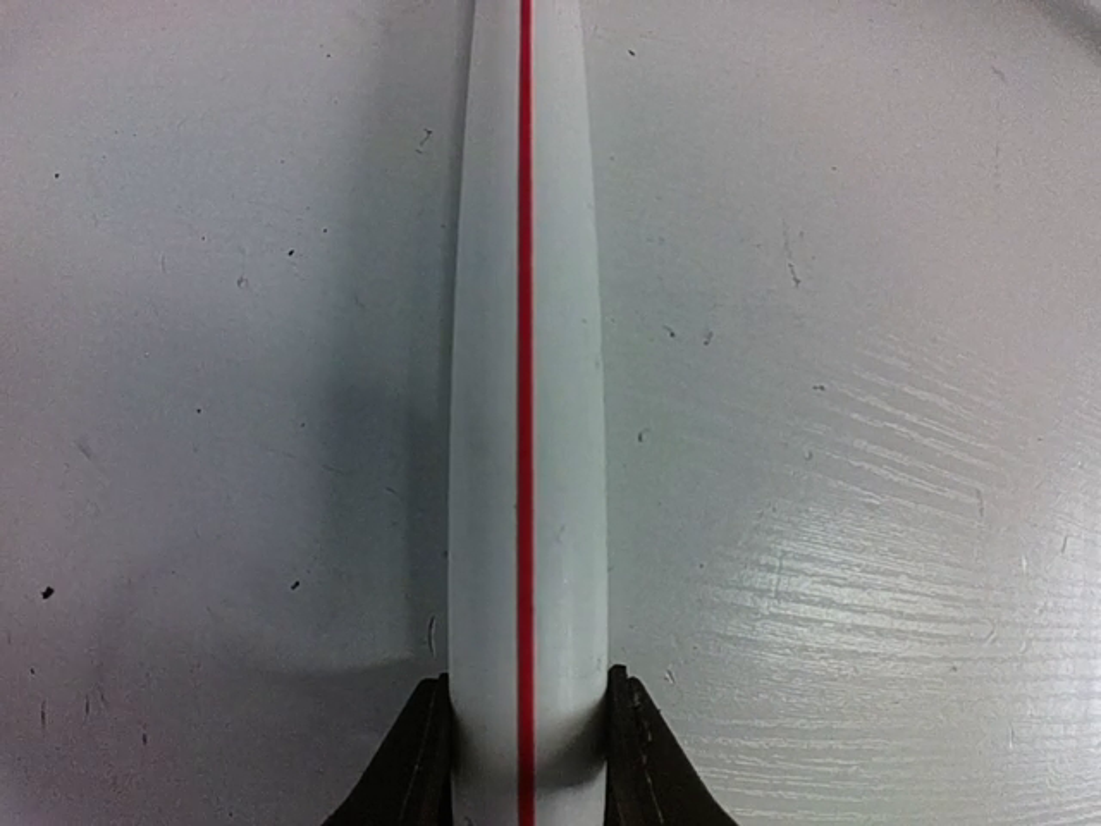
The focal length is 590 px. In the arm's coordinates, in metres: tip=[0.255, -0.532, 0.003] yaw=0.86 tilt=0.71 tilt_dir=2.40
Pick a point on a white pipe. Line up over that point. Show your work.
White pipe: at (487, 644)
Going straight down, the gripper lands at: (537, 696)
Offset right in the image ≈ -0.008 m
Offset up in the image ≈ 0.011 m
Image right, in the arm's axes = (cos(yaw), sin(yaw)) = (cos(0.86), sin(0.86)) = (0.652, 0.758)
Image up, in the arm's axes = (-sin(yaw), cos(yaw)) = (-0.758, 0.652)
Move = offset right × image right + offset up × image up = -0.008 × (0.652, 0.758) + 0.011 × (-0.758, 0.652) = (-0.014, 0.001) m
Goal = tip + move = (0.255, -0.532) + (-0.014, 0.001) = (0.241, -0.531) m
Length of the move = √((-0.014)² + 0.001²) = 0.014 m
Lined up already (within 0.02 m)? 0.014 < 0.02, so yes
